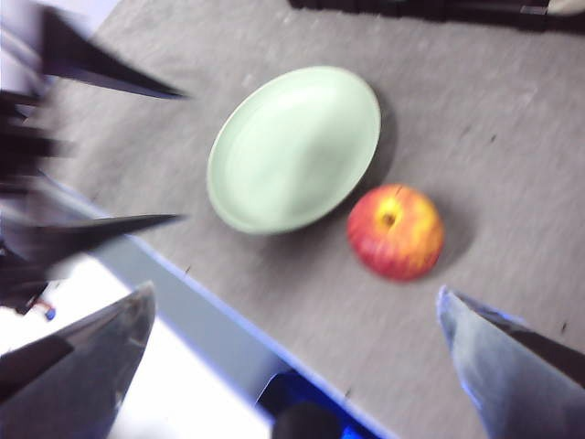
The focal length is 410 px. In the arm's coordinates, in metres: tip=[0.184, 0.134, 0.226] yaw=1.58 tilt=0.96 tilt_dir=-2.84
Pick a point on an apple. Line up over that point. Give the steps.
Apple: pixel (395, 224)
Spot straight below the gripper: (408, 391)
Offset right in the image ≈ 0.015 m, after correcting for the viewing angle (in raw pixels, the point is left of the landing spot)
Offset up in the image ≈ 0.104 m
Image right, in the arm's axes = (cos(yaw), sin(yaw)) = (cos(1.58), sin(1.58)) = (-0.009, 1.000)
Image up, in the arm's axes = (-sin(yaw), cos(yaw)) = (-1.000, -0.009)
Move = offset right × image right + offset up × image up = 0.015 × (-0.009, 1.000) + 0.104 × (-1.000, -0.009) = (-0.104, 0.014) m
Goal = tip + move = (0.184, 0.134) + (-0.104, 0.014) = (0.080, 0.148) m
Distance to move = √((-0.104)² + 0.014²) = 0.105 m
Lined up already (within 0.02 m)? 0.105 ≥ 0.02, so no
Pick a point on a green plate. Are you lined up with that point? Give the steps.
Green plate: pixel (293, 150)
Spot straight below the gripper: (408, 391)
Offset right in the image ≈ -0.092 m
Offset up in the image ≈ 0.254 m
Image right, in the arm's axes = (cos(yaw), sin(yaw)) = (cos(1.58), sin(1.58)) = (-0.009, 1.000)
Image up, in the arm's axes = (-sin(yaw), cos(yaw)) = (-1.000, -0.009)
Move = offset right × image right + offset up × image up = -0.092 × (-0.009, 1.000) + 0.254 × (-1.000, -0.009) = (-0.253, -0.094) m
Goal = tip + move = (0.184, 0.134) + (-0.253, -0.094) = (-0.069, 0.040) m
Distance to move = √((-0.253)² + (-0.094)²) = 0.270 m
Lined up (within 0.02 m)? 0.270 ≥ 0.02, so no
